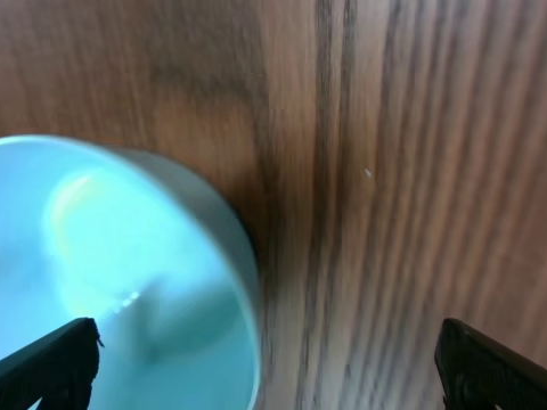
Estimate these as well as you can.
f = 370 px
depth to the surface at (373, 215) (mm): 132
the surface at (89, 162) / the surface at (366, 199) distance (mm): 105
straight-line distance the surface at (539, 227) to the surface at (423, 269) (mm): 39
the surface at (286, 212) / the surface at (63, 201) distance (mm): 91
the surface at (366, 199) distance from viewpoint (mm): 131
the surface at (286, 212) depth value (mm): 138
